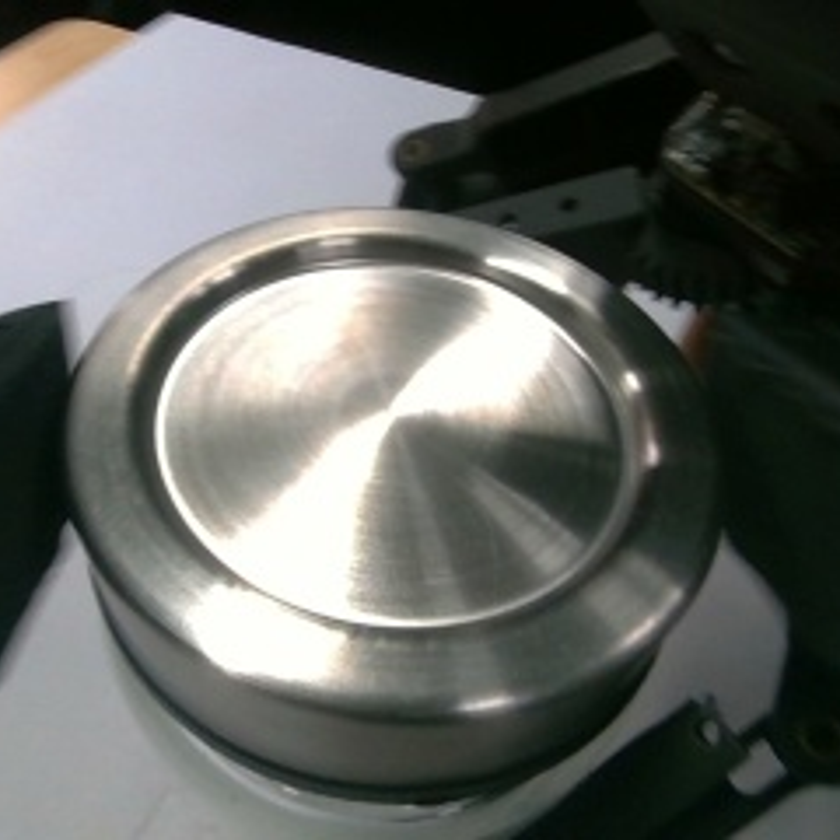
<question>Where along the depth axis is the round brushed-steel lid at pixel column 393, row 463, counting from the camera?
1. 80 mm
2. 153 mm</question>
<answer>1. 80 mm</answer>
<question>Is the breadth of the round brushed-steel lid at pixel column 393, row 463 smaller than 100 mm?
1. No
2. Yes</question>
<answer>2. Yes</answer>
